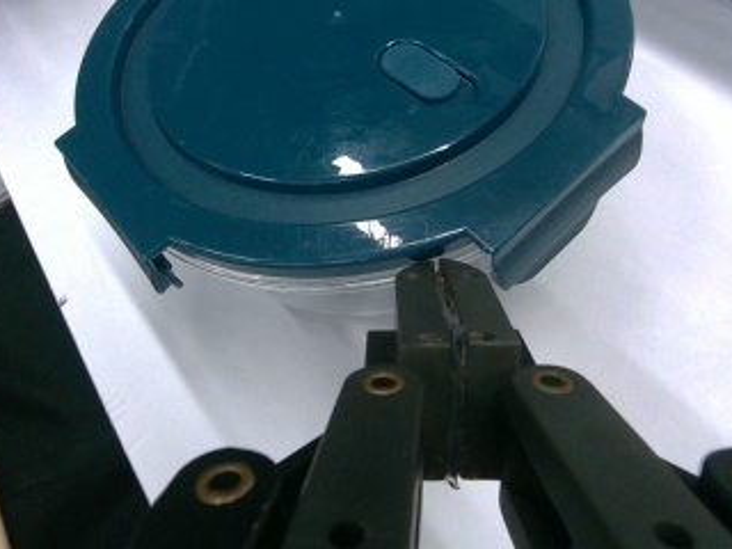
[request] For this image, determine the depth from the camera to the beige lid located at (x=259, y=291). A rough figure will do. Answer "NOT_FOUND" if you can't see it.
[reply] NOT_FOUND
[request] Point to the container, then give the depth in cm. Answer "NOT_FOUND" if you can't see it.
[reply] (x=348, y=138), 11 cm
